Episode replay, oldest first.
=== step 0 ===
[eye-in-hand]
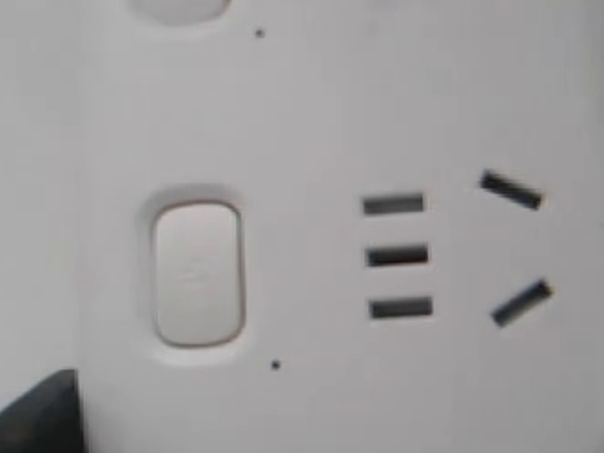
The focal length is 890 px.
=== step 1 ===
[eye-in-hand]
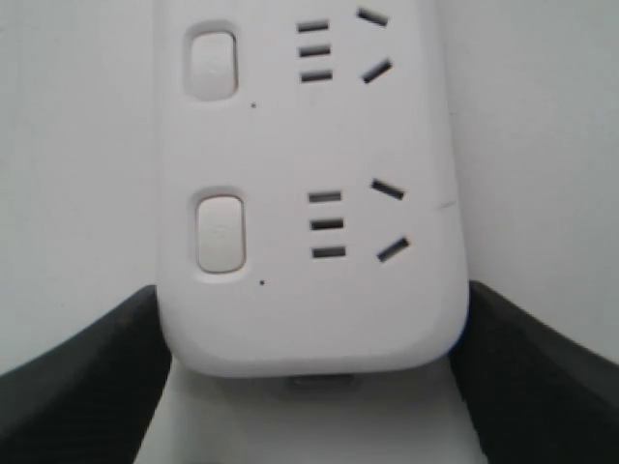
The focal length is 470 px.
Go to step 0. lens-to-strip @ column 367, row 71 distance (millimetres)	106
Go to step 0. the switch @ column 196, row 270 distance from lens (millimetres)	106
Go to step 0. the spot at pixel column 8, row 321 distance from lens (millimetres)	147
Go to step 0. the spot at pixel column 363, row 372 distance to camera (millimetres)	100
